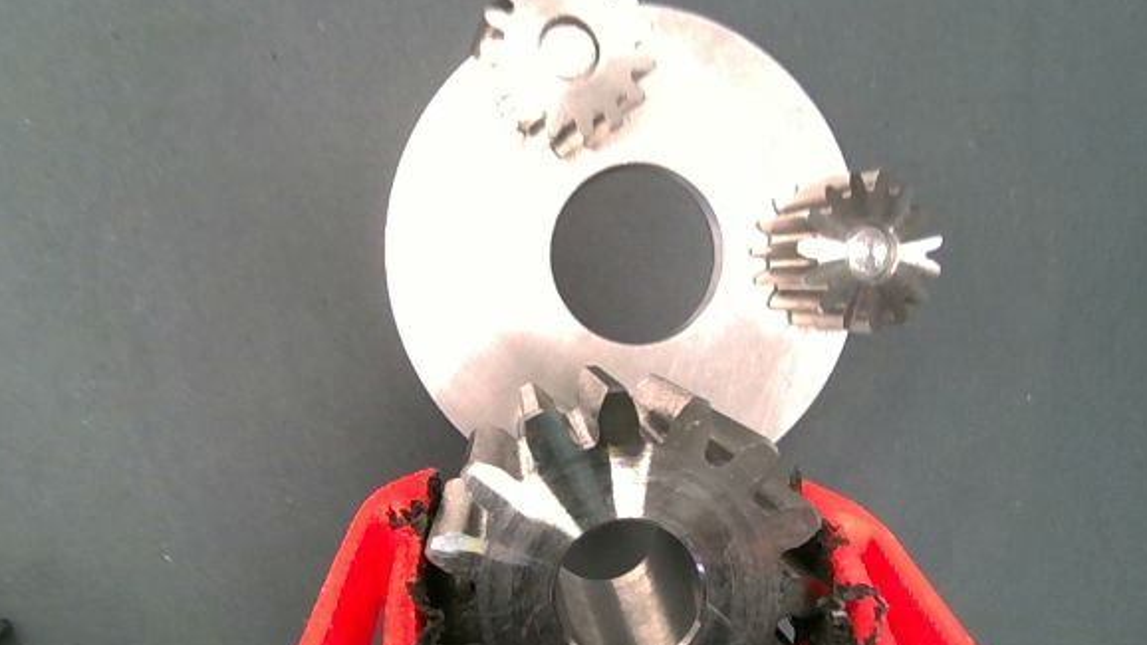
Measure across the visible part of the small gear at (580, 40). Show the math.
True span ≈ 4.1 cm
Endpoints: (501, 97), (635, 2)
Span in the image = sqrt((635 - 501)^2 + (97 - 2)^2) = 164 px
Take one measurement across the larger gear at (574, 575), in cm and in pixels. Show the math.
True span ≈ 4.0 cm
Endpoints: (433, 562), (812, 597)
Span in the image = sqrt((812 - 433)^2 + (597 - 562)^2) = 381 px
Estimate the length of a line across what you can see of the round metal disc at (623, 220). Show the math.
True span ≈ 10.6 cm
Endpoints: (387, 215), (756, 223)
Span in the image = sqrt((756 - 387)^2 + (223 - 215)^2) = 369 px
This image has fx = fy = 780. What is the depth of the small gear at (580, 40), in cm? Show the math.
Distance from the camera = focal length * true span / span in the image = 780 * 4.1 / 164 = 19.5 cm
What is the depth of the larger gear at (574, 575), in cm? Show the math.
Distance from the camera = focal length * true span / span in the image = 780 * 4.0 / 381 = 8.2 cm
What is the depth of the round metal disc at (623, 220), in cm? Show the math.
Distance from the camera = focal length * true span / span in the image = 780 * 10.6 / 369 = 22.4 cm
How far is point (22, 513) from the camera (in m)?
0.199
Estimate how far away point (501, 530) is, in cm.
7.8
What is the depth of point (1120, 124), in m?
0.258
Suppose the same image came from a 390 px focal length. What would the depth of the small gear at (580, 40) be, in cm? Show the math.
Distance from the camera = focal length * true span / span in the image = 390 * 4.1 / 164 = 9.7 cm
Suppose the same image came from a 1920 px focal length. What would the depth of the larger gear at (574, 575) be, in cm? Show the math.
Distance from the camera = focal length * true span / span in the image = 1920 * 4.0 / 381 = 20.2 cm
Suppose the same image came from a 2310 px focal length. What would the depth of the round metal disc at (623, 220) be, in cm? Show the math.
Distance from the camera = focal length * true span / span in the image = 2310 * 10.6 / 369 = 66.4 cm
